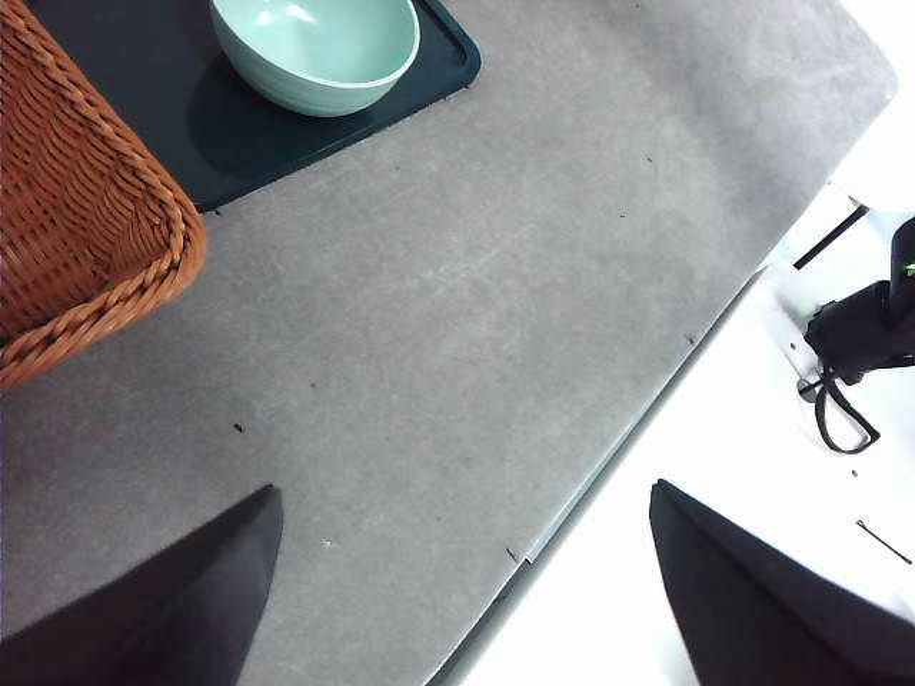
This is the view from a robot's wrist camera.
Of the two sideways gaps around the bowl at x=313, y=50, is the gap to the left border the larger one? No
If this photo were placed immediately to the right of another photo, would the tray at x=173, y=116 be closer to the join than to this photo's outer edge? Yes
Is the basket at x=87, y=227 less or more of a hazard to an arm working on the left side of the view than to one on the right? More
